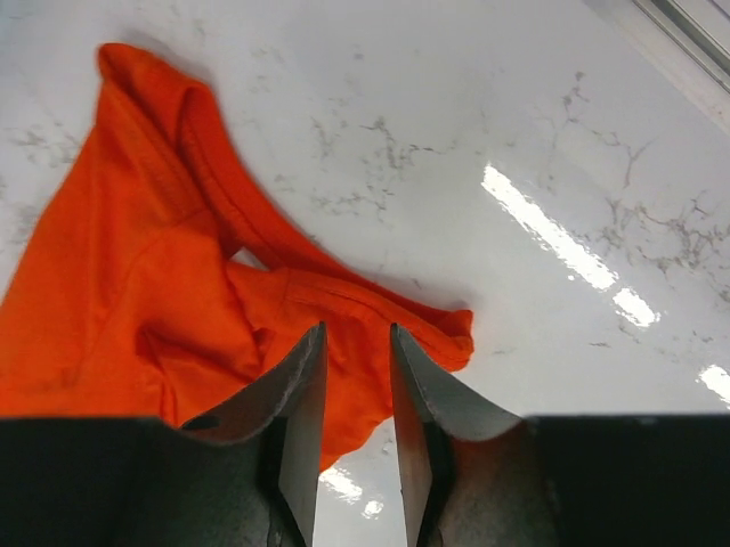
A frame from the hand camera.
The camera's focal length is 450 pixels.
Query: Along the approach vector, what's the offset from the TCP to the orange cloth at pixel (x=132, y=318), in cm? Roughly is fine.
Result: 5cm
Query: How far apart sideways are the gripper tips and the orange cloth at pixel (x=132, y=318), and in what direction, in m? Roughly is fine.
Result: left 0.12m
